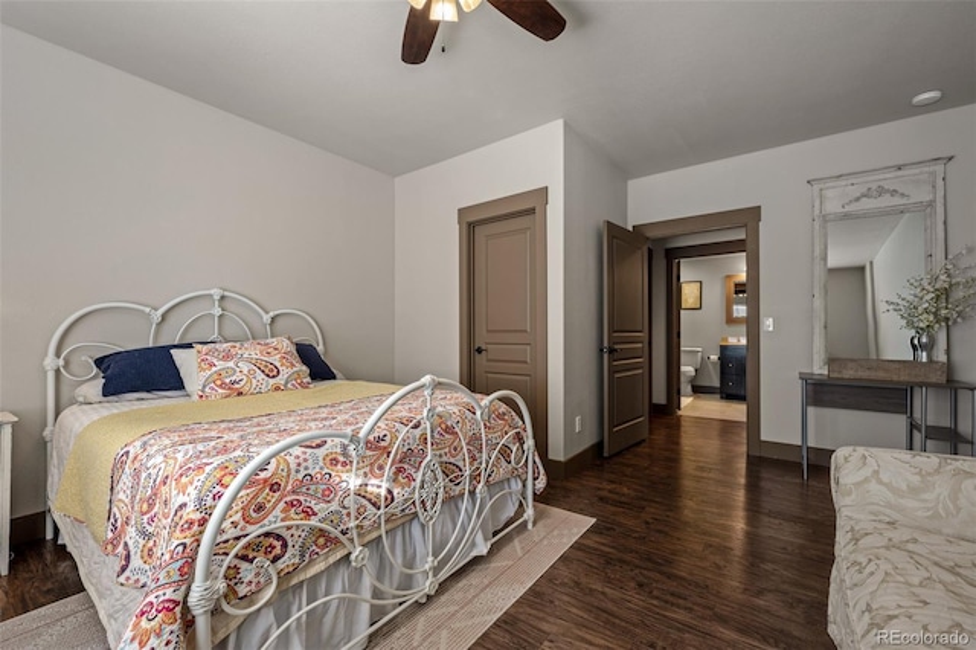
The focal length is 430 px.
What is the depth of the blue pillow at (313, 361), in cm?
297.5
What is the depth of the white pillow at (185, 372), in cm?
240.4
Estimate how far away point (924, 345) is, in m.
2.924
